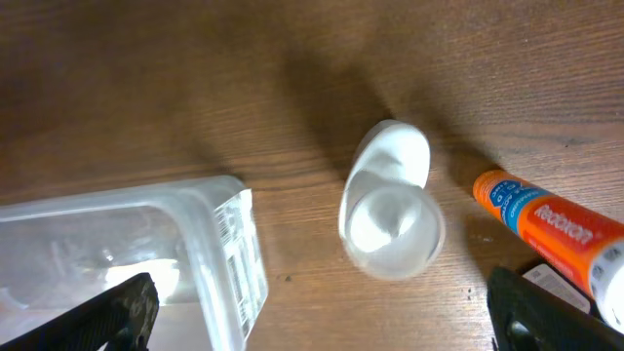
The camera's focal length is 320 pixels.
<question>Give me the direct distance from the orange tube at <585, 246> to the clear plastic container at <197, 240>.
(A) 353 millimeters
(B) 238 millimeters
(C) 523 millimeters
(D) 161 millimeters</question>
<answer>D</answer>
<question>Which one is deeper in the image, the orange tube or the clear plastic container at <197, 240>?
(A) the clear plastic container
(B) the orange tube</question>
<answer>A</answer>
